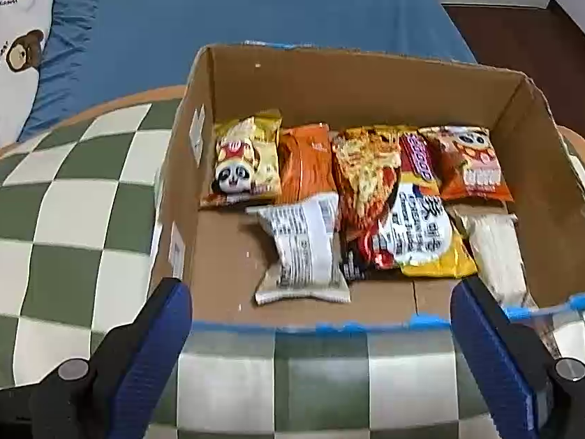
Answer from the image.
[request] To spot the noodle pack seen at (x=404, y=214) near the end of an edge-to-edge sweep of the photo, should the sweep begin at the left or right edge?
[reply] Left
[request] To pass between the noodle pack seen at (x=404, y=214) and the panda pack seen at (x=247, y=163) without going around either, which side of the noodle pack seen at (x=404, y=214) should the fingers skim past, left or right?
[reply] Left
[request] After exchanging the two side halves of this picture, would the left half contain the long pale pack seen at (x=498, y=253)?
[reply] Yes
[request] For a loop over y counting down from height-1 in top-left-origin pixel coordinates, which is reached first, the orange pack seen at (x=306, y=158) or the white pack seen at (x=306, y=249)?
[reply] The white pack
